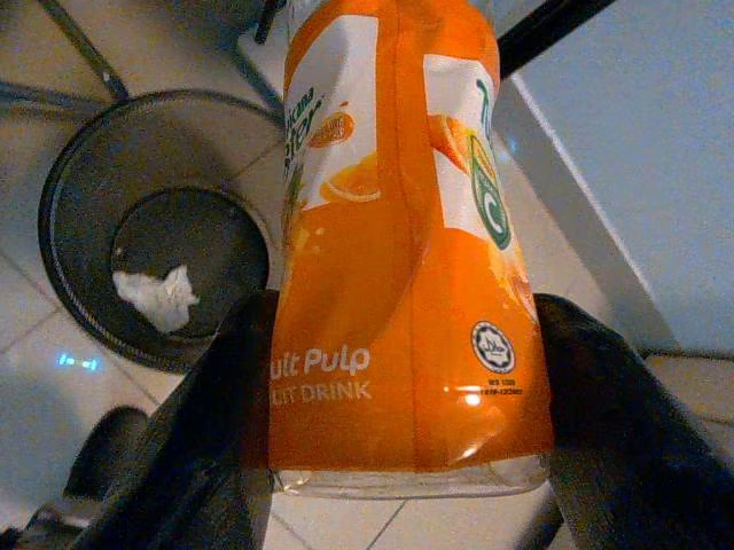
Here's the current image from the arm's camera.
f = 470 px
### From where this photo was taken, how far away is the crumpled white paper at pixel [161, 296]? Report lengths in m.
0.573

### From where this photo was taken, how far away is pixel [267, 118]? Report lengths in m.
0.452

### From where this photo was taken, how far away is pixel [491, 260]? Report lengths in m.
0.074

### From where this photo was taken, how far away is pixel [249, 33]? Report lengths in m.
0.624

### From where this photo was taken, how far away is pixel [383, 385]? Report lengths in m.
0.061

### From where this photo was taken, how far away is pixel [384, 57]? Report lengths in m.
0.095

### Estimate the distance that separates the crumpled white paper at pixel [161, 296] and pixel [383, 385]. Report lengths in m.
0.574

